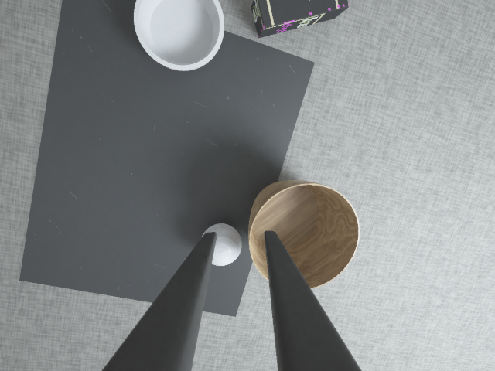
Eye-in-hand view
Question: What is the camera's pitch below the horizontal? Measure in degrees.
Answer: 75

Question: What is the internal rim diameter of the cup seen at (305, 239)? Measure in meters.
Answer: 0.09

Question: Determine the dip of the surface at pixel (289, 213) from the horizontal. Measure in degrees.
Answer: 0

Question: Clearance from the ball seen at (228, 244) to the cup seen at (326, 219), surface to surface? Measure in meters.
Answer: 0.01

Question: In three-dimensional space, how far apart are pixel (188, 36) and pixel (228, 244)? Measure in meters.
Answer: 0.18

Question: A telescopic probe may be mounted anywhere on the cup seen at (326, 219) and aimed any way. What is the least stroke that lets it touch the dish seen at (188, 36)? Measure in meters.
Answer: 0.12

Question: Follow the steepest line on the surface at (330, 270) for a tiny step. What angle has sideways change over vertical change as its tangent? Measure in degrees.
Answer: 6

